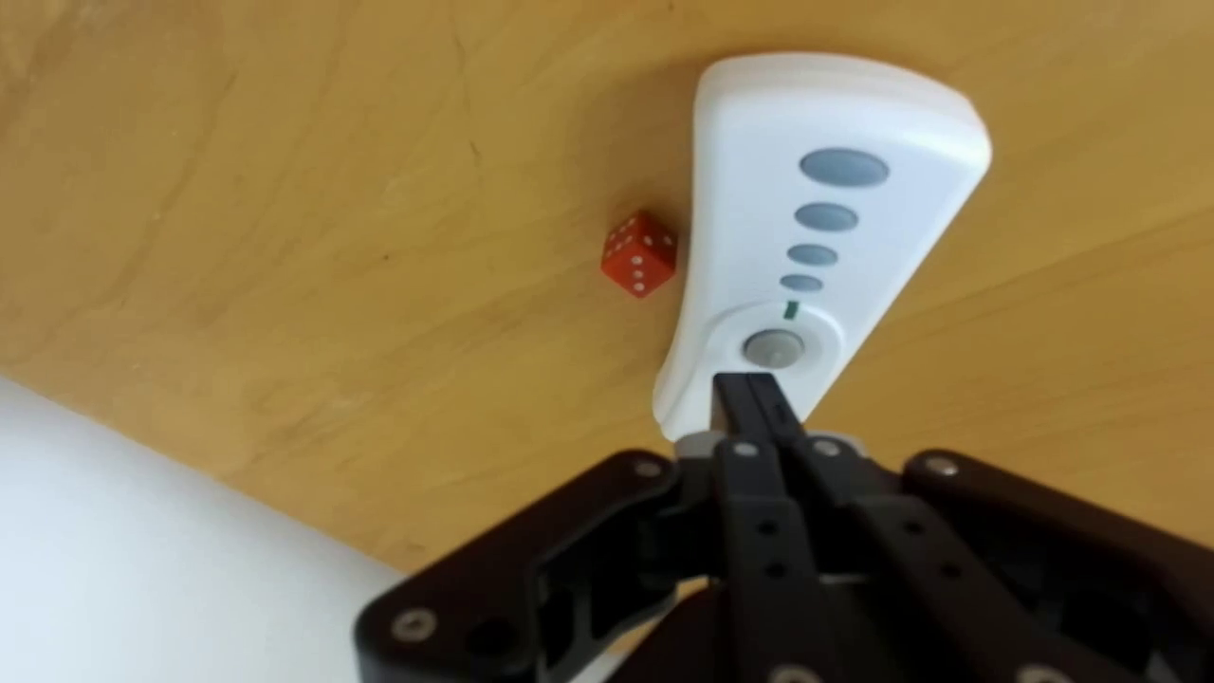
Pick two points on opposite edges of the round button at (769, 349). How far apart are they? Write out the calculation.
Physical span ~ 1.5 cm
Endpoints: (743, 349), (804, 349)
Span in the image = 804 - 743 = 61 px
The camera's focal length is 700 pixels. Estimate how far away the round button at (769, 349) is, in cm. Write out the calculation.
Distance from the camera = focal length * physical span / span in the image = 700 * 1.5 / 61 = 17.2 cm
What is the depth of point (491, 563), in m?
0.096
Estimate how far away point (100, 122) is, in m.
0.188
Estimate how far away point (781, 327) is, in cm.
17.2
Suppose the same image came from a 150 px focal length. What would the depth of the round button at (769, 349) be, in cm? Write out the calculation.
Distance from the camera = focal length * physical span / span in the image = 150 * 1.5 / 61 = 3.7 cm
